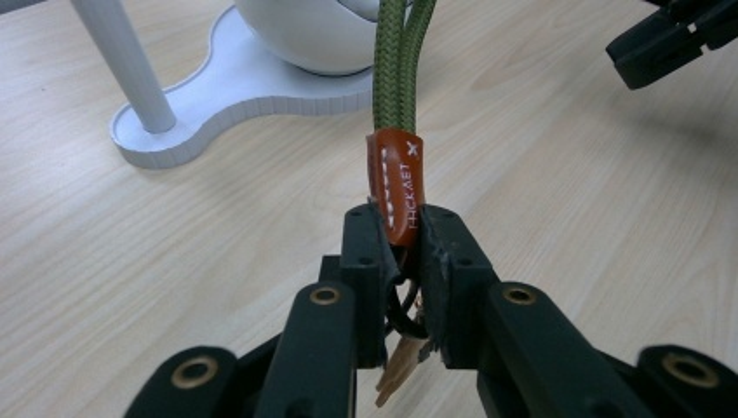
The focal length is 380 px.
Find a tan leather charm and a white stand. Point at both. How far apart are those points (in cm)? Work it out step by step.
Tan leather charm: at (392, 143), depth ~ 10.0 cm
White stand: at (244, 86), depth ~ 26.1 cm
Offset across the image ~ 11.5 cm
Depth offset = 26.1 - 10.0 = 16.1 cm
Total distance = sqrt(offset across the image**2 + depth offset**2) = sqrt(11.5**2 + 16.1**2) = 19.8 cm
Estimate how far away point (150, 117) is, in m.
0.224
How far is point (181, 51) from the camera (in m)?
0.300
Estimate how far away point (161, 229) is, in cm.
21.0
